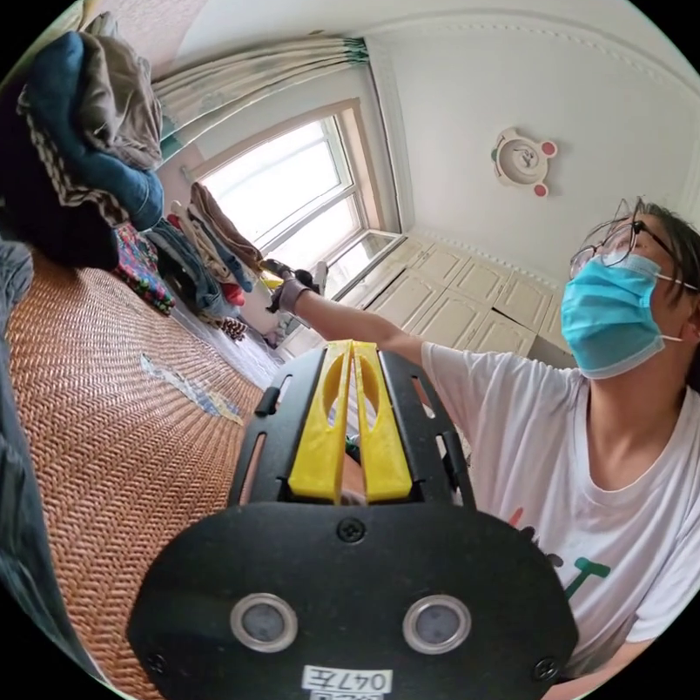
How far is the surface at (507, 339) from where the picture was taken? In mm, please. 2435 mm
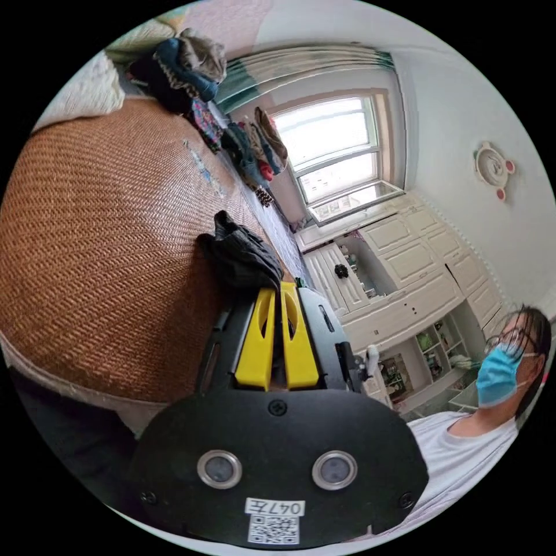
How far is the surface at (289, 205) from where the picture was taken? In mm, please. 2959 mm
